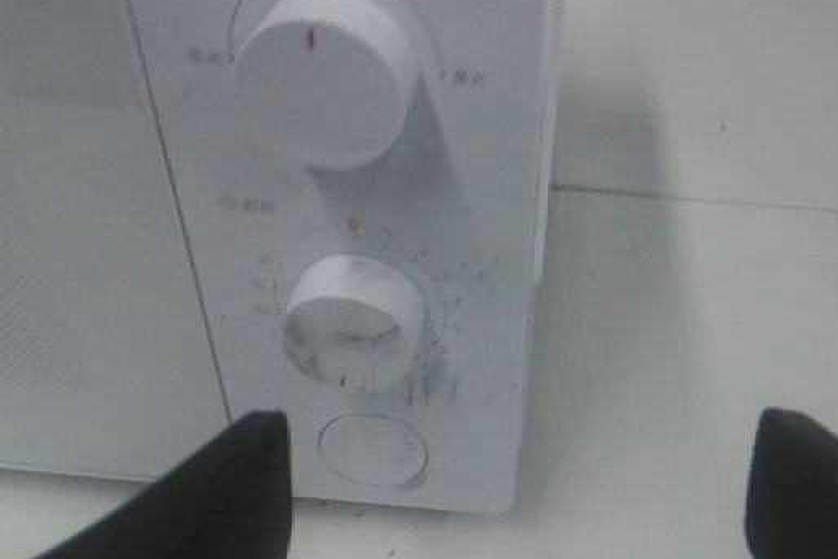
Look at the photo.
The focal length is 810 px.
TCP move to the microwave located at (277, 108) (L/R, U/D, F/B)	left by 5.1 cm; up by 3.9 cm; forward by 7.6 cm
